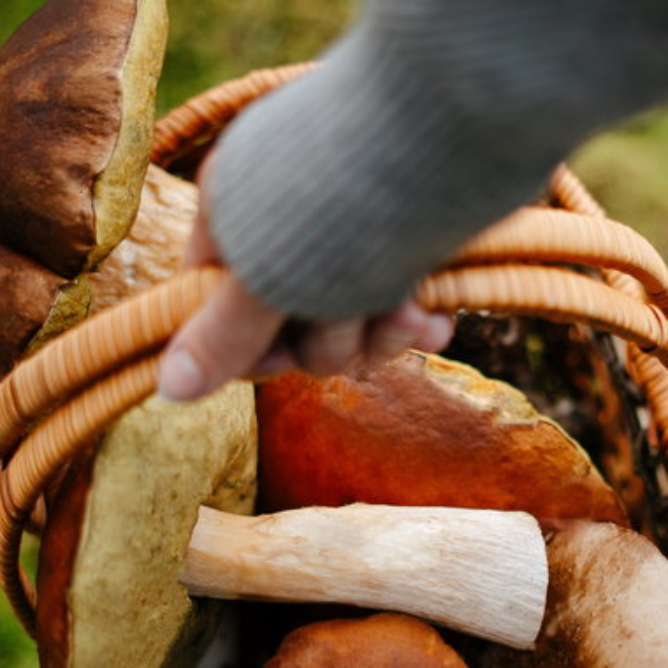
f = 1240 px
What's the z-distance of the white mushroom stem at 380,565 from the camera in centimetres?

37.8 centimeters

What is the maximum extent of the white mushroom stem at 380,565 in centimetres?

10.9 centimeters

Report the depth value at the orange-brown mushroom cap at 422,443. Give it in centimetres.

39.2 centimeters

What's the spatial distance between the orange-brown mushroom cap at 422,443 and the white mushroom stem at 380,565 in centimetres?

4.1 centimeters

